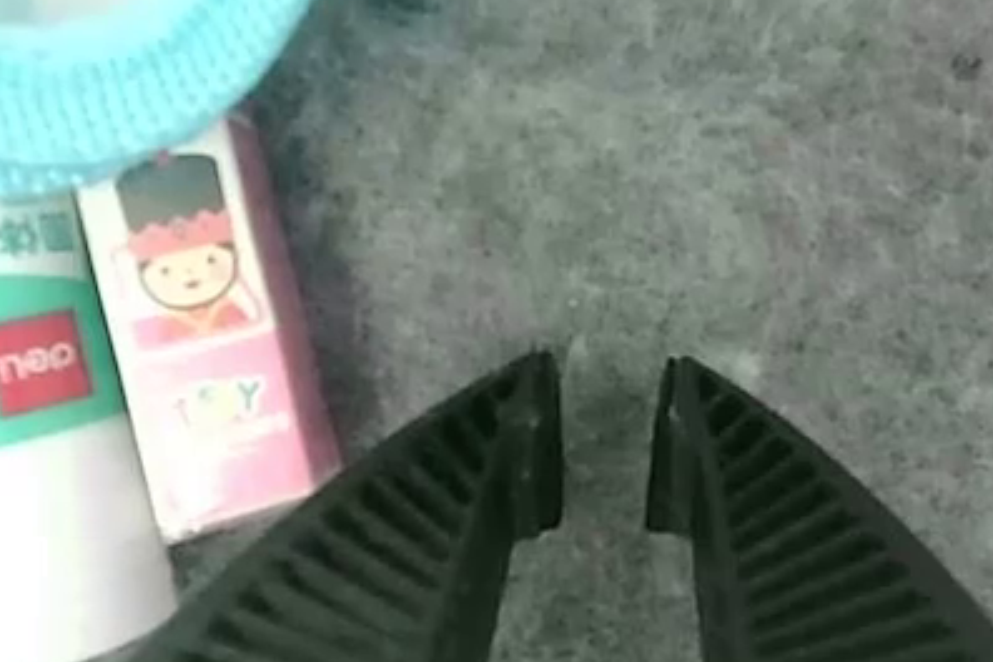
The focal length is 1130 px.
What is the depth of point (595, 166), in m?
0.14
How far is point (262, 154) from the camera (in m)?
0.14
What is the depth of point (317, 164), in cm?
13.8
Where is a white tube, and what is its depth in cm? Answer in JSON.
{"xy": [16, 442], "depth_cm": 12.1}
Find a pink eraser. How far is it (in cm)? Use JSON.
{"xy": [216, 329], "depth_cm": 12.7}
